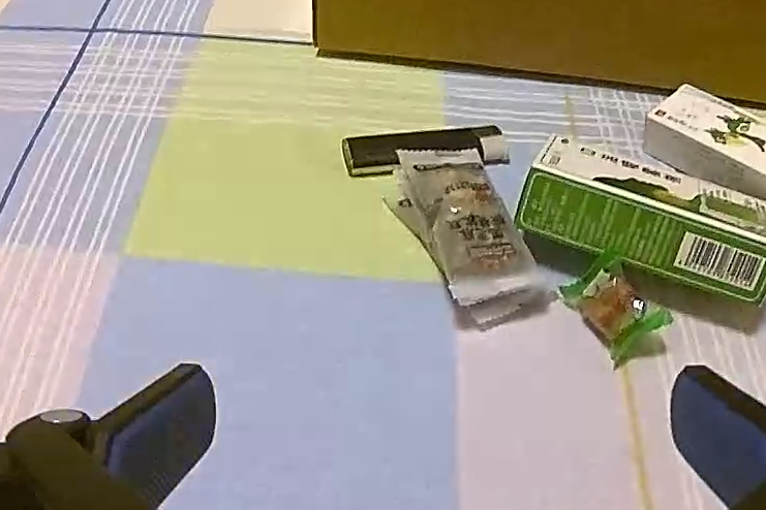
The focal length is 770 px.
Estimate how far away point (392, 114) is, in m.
0.40
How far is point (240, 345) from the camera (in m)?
0.29
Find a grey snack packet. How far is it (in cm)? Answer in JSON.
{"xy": [465, 234], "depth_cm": 31.6}
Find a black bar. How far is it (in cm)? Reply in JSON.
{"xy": [423, 146], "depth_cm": 37.5}
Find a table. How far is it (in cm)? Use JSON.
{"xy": [258, 193], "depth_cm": 35.2}
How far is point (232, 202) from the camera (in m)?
0.35
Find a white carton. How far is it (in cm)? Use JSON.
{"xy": [765, 164], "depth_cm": 34.8}
